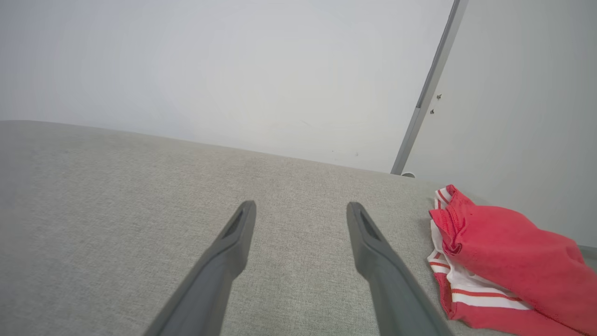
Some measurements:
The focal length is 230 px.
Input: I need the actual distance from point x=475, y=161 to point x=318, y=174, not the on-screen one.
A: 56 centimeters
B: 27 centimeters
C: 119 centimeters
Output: A
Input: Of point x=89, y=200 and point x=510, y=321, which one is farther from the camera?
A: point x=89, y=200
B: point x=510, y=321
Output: A
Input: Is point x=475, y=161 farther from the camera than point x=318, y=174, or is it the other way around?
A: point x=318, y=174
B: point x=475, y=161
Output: B
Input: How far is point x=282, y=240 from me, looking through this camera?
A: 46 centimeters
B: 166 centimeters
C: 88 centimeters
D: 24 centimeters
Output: D
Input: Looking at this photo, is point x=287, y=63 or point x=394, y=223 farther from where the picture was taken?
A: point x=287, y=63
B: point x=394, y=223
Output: A
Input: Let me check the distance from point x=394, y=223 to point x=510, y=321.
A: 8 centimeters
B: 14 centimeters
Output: B
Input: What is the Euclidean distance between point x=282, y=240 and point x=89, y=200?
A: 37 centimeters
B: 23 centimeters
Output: B
